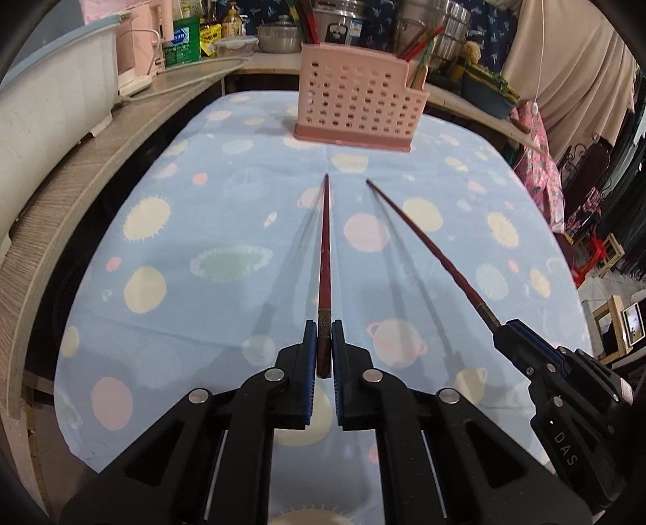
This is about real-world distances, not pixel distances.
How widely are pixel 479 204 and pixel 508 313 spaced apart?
171 mm

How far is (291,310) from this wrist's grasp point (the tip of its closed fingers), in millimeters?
66

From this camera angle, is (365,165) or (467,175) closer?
(365,165)

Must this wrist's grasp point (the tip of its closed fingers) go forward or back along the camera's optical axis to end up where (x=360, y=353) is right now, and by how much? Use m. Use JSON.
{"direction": "back", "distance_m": 0.035}

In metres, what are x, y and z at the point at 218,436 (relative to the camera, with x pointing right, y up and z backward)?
(-0.033, -0.054, -0.058)

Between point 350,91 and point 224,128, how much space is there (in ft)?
0.68

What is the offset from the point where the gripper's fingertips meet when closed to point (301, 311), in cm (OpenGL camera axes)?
(-1.7, -0.4, -6.2)

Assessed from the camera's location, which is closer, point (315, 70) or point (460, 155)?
point (315, 70)

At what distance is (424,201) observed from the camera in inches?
11.26

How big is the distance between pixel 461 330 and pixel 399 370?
2.93 inches

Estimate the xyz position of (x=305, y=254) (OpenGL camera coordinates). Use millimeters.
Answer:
(-17, 7, -222)

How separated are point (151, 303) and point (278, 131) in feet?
0.99

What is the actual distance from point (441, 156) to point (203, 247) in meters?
0.39

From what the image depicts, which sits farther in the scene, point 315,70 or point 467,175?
point 467,175

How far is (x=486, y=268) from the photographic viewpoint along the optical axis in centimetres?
24.1

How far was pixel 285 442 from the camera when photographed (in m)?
0.14

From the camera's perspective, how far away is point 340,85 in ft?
0.88

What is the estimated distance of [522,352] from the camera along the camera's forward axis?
0.11 metres

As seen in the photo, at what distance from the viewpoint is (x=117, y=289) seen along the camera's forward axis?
17.4 centimetres

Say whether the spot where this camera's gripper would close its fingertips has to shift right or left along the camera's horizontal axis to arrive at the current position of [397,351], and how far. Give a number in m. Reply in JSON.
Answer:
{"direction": "right", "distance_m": 0.058}

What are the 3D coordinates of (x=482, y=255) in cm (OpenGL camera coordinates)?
(18.7, 0.8, -25.1)

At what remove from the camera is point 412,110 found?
0.30 m

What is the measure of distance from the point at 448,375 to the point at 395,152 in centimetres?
31.5

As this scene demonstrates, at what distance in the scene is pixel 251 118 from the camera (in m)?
0.36

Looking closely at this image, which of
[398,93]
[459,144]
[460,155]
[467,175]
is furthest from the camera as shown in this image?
[459,144]

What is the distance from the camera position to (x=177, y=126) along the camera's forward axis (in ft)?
1.24

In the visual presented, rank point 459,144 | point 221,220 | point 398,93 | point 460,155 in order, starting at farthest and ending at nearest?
point 459,144 > point 460,155 > point 398,93 > point 221,220
